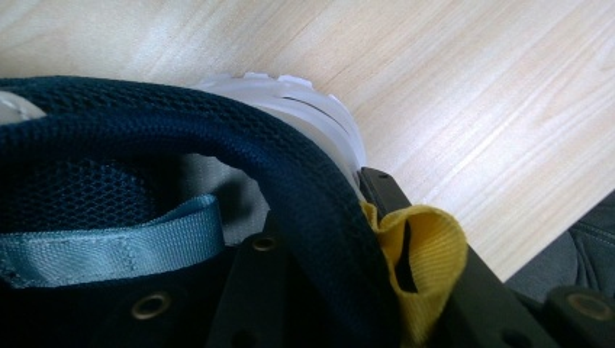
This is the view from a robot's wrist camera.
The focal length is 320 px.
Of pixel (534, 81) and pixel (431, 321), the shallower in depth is pixel (431, 321).
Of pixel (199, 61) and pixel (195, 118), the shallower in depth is pixel (195, 118).
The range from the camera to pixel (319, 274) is 6.8cm.
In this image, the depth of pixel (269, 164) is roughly 6.9cm.
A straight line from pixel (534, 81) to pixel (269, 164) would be 17.1cm long.
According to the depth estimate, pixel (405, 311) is 6.4cm from the camera.
